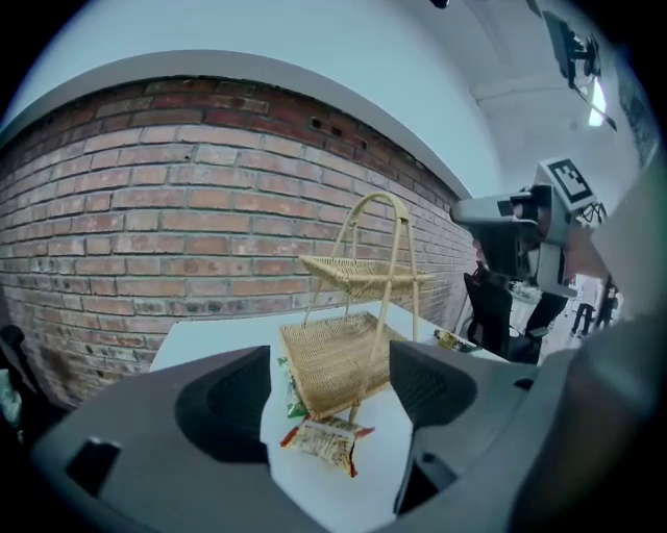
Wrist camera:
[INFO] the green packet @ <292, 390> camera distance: 20.6 cm
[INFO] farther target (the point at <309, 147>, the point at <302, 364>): the point at <309, 147>
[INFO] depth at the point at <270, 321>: 43.6 cm
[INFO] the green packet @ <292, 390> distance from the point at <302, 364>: 6.0 cm
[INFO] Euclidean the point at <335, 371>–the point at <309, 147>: 58.3 cm
